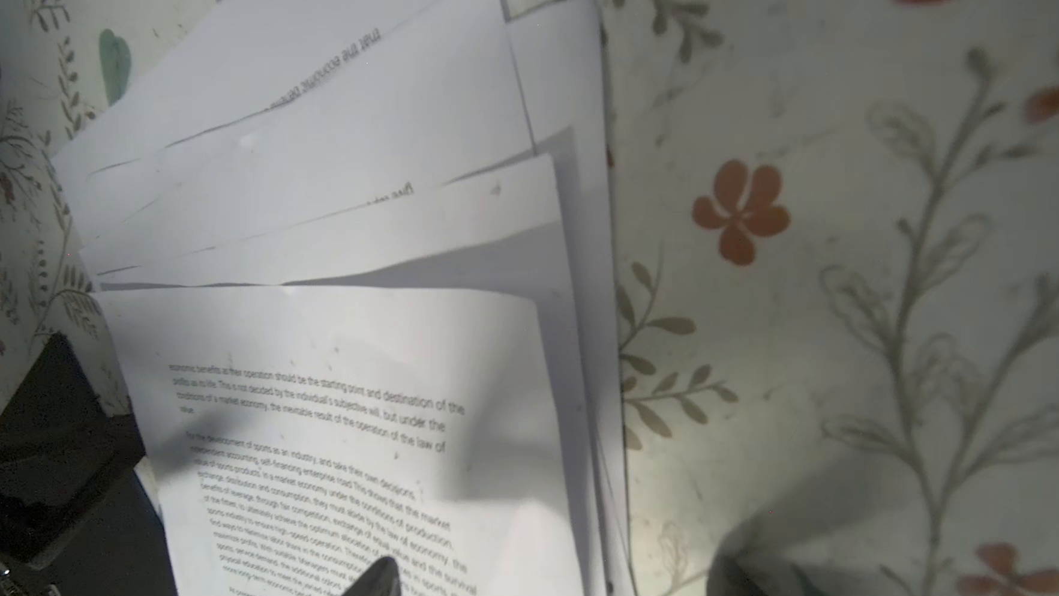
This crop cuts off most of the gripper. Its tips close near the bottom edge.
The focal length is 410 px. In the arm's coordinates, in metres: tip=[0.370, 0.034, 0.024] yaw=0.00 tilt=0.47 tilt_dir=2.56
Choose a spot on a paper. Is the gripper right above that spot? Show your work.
Paper: at (318, 403)
Spot straight below the gripper: (574, 540)
Gap right in the image ≈ -0.088 m
Gap up in the image ≈ 0.025 m
Image right, in the arm's axes = (cos(yaw), sin(yaw)) = (cos(0.00), sin(0.00)) = (1.000, 0.000)
Image up, in the arm's axes = (-sin(yaw), cos(yaw)) = (0.000, 1.000)
Move = gap right × image right + gap up × image up = -0.088 × (1.000, 0.000) + 0.025 × (0.000, 1.000) = (-0.088, 0.025) m
New position = tip + move = (0.370, 0.034) + (-0.088, 0.025) = (0.282, 0.059) m
Distance to move = √((-0.088)² + 0.025²) = 0.091 m
Lined up (within 0.02 m)? 0.091 ≥ 0.02, so no
